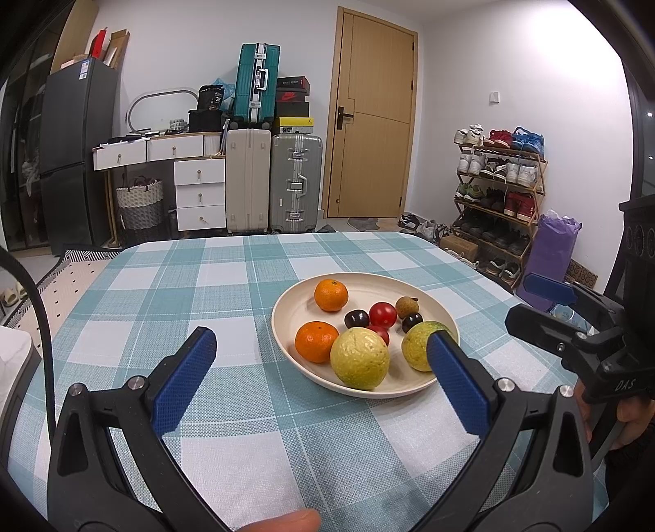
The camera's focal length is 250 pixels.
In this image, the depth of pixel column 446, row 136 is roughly 8 feet.
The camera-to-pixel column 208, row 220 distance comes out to 7 feet.
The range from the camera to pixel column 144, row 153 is 5 feet.
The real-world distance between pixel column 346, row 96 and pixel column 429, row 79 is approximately 4 feet.
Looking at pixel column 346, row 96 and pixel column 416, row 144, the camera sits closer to pixel column 346, row 96.
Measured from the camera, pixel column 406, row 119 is 10 feet away.
